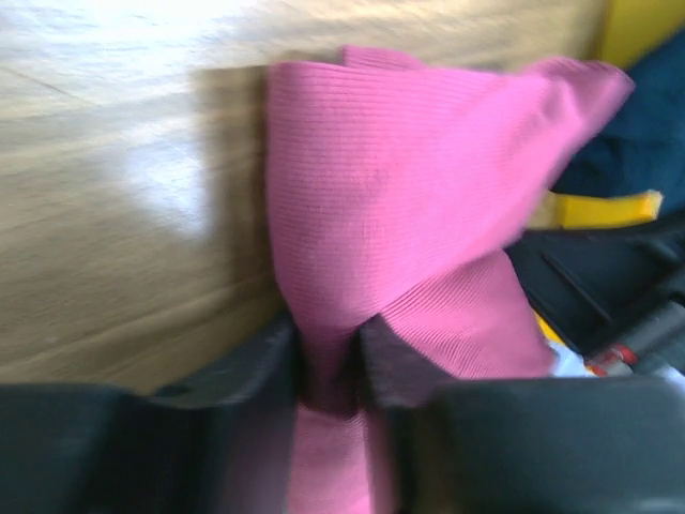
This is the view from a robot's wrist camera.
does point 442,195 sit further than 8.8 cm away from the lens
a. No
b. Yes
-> b
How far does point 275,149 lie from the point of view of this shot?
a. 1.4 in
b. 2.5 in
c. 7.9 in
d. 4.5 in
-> d
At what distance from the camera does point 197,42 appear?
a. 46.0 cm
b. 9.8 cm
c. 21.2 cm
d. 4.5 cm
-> b
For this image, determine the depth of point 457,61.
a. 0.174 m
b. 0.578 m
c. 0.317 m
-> a
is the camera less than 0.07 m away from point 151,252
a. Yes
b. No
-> b
